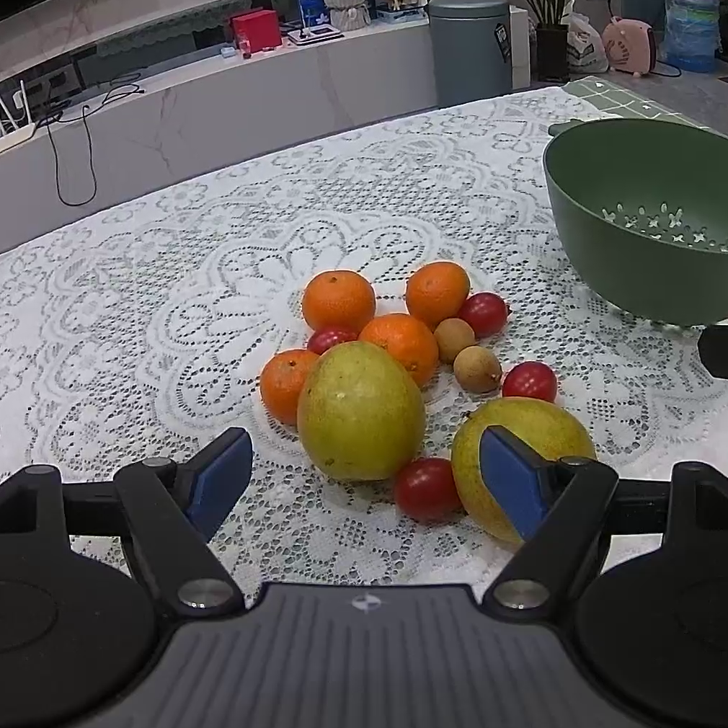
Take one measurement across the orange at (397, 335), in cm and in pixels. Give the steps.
Actual size ≈ 4.4 cm
Endpoints: (375, 318), (436, 366)
Apparent size = √((436 − 375)² + (366 − 318)²) = 78 px
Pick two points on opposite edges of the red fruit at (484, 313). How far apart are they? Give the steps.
Actual size ≈ 2.8 cm
Endpoints: (469, 297), (500, 329)
Apparent size = √((500 − 469)² + (329 − 297)²) = 45 px
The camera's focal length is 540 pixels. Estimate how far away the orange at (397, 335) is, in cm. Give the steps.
Distance from the camera = focal length × actual size / apparent size = 540 × 4.4 / 78 = 30.5 cm
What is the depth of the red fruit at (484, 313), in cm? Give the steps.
Distance from the camera = focal length × actual size / apparent size = 540 × 2.8 / 45 = 33.6 cm
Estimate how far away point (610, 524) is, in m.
0.089
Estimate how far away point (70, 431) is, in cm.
32.2
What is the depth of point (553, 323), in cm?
33.7
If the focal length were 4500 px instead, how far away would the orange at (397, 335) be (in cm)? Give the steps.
Distance from the camera = focal length × actual size / apparent size = 4500 × 4.4 / 78 = 253.8 cm
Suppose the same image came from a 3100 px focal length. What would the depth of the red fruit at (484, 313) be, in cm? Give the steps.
Distance from the camera = focal length × actual size / apparent size = 3100 × 2.8 / 45 = 192.9 cm
